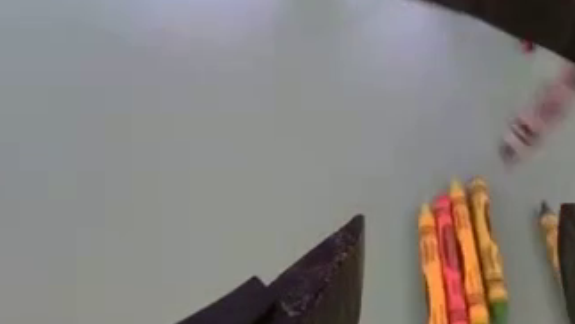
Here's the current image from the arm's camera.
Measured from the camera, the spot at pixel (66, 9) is 48 cm away.
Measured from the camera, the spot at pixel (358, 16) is 46 cm away.
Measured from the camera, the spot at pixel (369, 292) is 25 cm away.
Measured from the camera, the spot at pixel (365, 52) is 42 cm away.
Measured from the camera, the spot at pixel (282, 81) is 39 cm away.
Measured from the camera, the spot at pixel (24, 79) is 40 cm away.
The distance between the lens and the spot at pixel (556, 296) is 24 cm.
